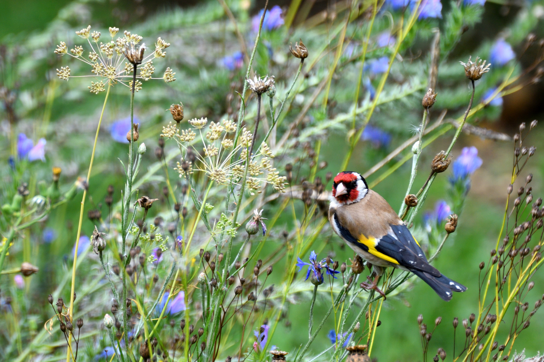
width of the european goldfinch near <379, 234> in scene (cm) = 4.4
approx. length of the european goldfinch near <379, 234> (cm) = 13.0
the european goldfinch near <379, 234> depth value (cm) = 57.8
